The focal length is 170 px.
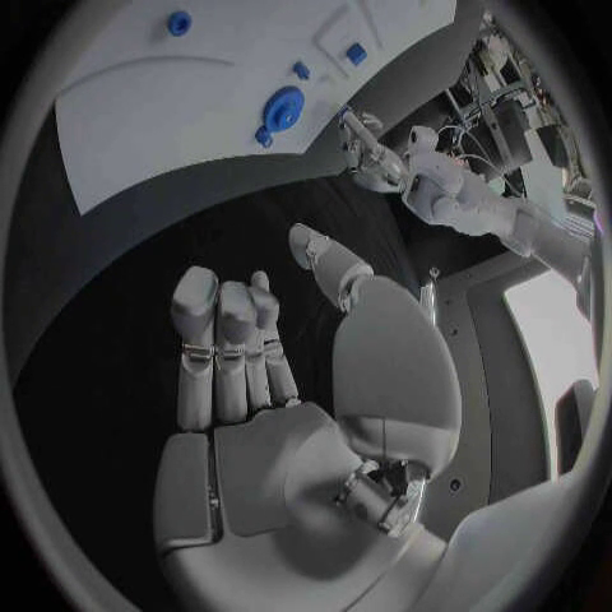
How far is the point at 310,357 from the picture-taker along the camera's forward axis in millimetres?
794

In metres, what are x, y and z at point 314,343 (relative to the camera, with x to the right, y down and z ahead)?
(0.066, 0.149, 0.824)

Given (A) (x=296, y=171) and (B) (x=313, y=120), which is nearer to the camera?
(B) (x=313, y=120)

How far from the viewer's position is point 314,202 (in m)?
1.019

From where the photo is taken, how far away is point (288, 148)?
28.1cm

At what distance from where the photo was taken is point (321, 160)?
1.465 feet

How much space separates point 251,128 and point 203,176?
0.289 ft

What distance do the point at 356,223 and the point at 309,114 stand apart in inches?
52.49

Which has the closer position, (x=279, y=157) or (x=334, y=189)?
(x=279, y=157)

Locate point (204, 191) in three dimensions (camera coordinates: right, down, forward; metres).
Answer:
(-0.155, -0.146, 0.227)

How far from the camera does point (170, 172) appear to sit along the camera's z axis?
144 mm

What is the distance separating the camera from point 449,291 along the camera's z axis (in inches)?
85.28

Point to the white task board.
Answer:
(153,115)

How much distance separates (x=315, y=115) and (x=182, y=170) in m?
0.225

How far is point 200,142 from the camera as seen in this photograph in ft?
0.456

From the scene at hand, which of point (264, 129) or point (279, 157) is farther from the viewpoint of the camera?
point (279, 157)

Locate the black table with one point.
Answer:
(142, 293)

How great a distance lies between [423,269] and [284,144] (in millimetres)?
3101

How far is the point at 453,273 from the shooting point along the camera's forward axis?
211.4 centimetres
